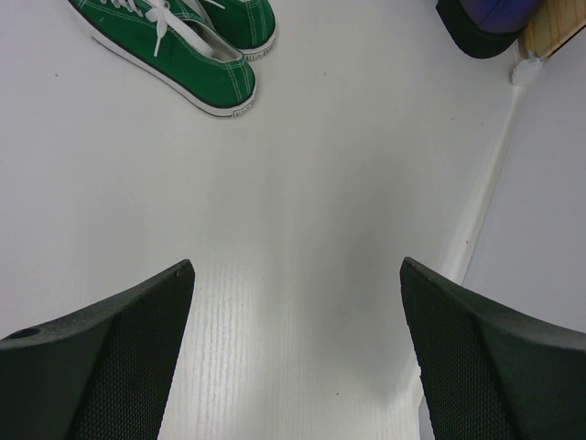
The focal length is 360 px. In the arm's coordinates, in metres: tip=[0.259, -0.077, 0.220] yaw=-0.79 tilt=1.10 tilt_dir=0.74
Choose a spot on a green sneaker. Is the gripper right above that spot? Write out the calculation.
Green sneaker: pixel (157, 34)
Going straight down, the gripper lands at: (282, 285)
Error right in the image ≈ -0.113 m
Error up in the image ≈ 0.217 m
Image right, in the arm's axes = (cos(yaw), sin(yaw)) = (cos(-0.79), sin(-0.79)) = (0.704, -0.710)
Image up, in the arm's axes = (-sin(yaw), cos(yaw)) = (0.710, 0.704)
Move = error right * image right + error up * image up = -0.113 * (0.704, -0.710) + 0.217 * (0.710, 0.704) = (0.075, 0.233) m
Goal = tip + move = (0.259, -0.077) + (0.075, 0.233) = (0.334, 0.156) m
Length of the move = sqrt(0.075^2 + 0.233^2) = 0.245 m
Lined up (within 0.02 m)? 0.245 >= 0.02, so no
